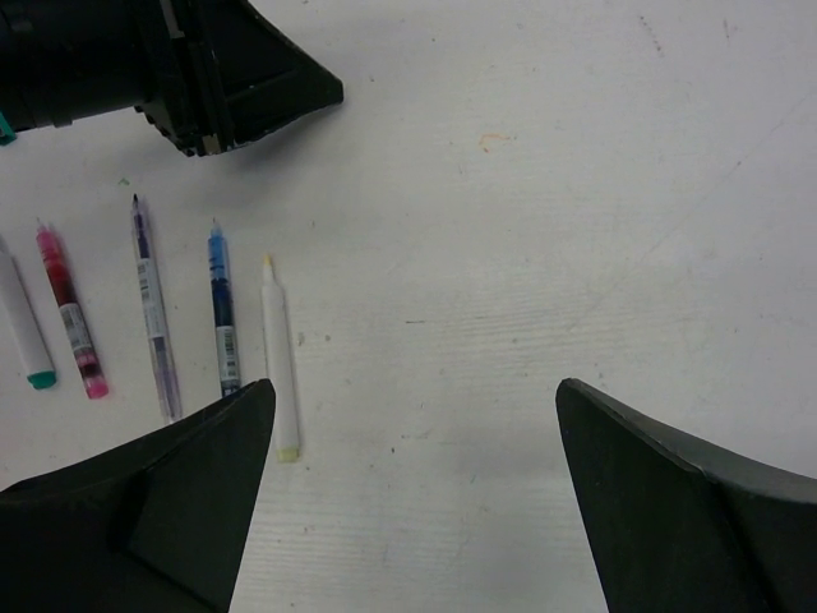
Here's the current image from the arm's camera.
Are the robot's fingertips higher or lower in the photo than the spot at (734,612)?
higher
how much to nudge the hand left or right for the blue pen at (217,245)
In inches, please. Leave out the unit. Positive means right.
-4.5
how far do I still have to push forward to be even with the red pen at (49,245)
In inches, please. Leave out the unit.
5.7
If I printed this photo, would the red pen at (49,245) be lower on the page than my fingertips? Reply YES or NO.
NO
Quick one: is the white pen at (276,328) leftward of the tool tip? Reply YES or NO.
YES
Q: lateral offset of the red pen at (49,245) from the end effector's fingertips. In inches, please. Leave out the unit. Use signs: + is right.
-8.9
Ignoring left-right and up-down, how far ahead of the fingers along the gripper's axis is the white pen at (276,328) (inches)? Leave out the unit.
3.5
